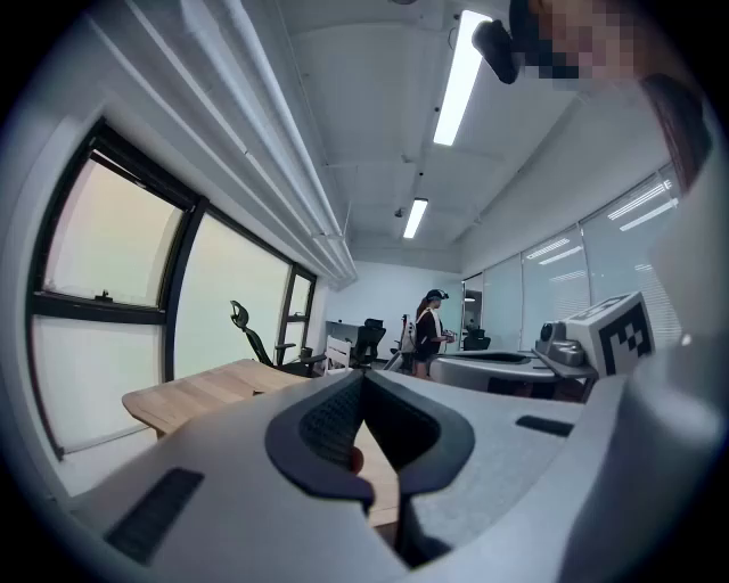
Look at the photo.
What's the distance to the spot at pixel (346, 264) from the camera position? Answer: 327.2 cm.
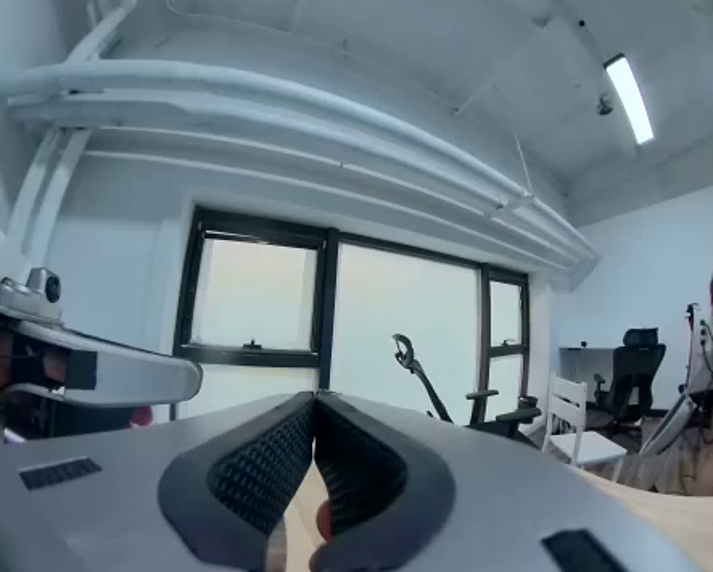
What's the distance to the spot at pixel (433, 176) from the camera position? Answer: 136.6 cm.
